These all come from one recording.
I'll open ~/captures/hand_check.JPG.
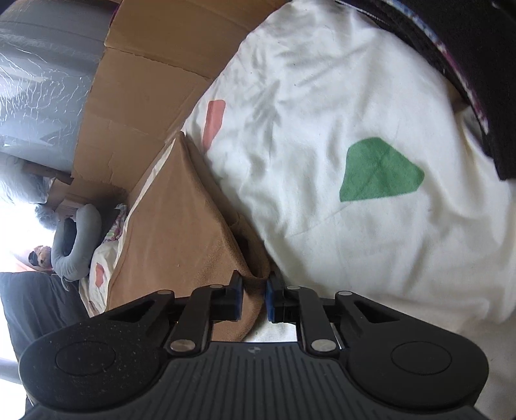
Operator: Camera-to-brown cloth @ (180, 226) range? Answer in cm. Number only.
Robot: 28.0
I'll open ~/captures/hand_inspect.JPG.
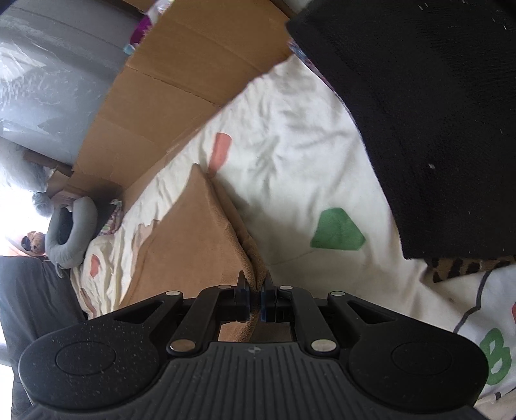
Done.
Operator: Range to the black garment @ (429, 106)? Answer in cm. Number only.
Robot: 10.0
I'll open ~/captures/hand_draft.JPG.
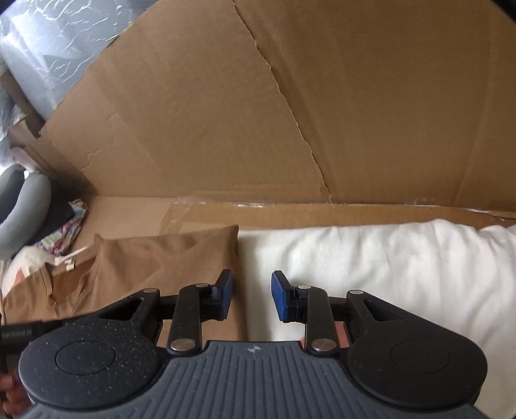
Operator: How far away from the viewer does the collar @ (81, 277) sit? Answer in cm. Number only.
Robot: 25.2
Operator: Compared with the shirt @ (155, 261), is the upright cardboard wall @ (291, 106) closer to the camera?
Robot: Yep
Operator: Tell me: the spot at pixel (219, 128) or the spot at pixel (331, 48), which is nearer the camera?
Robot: spot at pixel (331, 48)
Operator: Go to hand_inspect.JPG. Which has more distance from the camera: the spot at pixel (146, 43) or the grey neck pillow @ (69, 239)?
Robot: grey neck pillow @ (69, 239)
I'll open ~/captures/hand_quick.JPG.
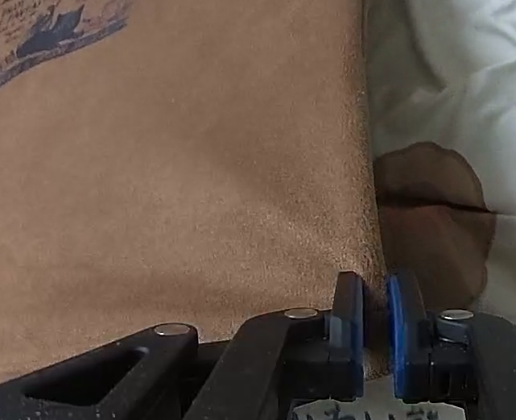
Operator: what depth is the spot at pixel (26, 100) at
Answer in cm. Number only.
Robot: 41.9
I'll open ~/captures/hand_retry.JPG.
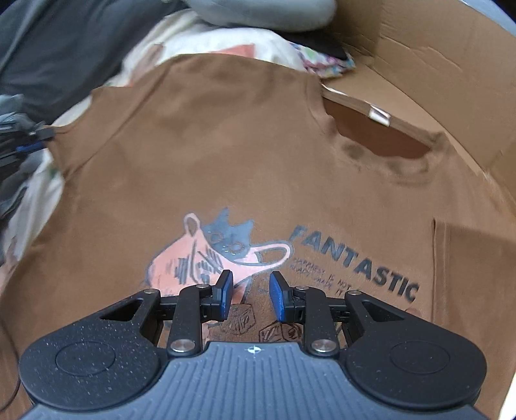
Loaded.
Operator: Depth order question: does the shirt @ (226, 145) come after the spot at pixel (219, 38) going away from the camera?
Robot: Nope
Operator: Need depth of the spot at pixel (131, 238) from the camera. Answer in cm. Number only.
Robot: 19.7
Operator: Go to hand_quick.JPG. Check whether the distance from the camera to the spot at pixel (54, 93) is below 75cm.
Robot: Yep
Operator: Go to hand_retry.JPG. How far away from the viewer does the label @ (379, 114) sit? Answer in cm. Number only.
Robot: 24.5
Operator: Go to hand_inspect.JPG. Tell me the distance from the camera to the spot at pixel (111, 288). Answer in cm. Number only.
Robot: 55.2
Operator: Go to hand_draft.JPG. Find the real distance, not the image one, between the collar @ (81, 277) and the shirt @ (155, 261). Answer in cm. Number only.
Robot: 14.3
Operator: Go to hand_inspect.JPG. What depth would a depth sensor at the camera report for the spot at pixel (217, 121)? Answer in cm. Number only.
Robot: 39.4
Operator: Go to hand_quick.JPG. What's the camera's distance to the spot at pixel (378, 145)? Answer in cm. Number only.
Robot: 32.0
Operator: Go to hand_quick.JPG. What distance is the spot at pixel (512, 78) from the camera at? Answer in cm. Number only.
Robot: 29.1
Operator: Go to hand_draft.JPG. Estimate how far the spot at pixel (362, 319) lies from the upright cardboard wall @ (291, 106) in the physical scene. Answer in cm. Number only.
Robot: 12.2
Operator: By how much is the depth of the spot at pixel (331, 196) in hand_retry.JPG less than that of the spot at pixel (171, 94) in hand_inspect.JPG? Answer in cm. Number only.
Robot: 18.8
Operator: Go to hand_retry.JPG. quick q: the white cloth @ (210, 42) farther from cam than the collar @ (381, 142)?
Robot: Yep
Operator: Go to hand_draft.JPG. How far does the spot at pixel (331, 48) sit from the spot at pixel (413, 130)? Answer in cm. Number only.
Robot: 6.9
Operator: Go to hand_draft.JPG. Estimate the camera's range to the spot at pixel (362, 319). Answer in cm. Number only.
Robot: 6.7
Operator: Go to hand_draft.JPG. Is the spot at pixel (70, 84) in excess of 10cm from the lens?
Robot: Yep
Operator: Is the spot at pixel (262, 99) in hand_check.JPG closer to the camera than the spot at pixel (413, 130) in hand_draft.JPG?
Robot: Nope
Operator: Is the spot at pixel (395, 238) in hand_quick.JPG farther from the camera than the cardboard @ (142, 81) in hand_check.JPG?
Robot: Nope
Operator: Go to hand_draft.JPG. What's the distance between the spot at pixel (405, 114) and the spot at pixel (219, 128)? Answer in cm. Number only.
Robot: 14.3
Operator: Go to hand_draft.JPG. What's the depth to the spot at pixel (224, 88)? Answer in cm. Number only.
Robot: 15.2
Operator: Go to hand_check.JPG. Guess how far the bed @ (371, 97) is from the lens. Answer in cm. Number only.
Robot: 12.9
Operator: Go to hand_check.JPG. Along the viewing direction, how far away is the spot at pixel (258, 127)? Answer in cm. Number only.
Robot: 22.1
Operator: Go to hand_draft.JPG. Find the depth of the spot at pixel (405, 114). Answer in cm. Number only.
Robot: 10.6
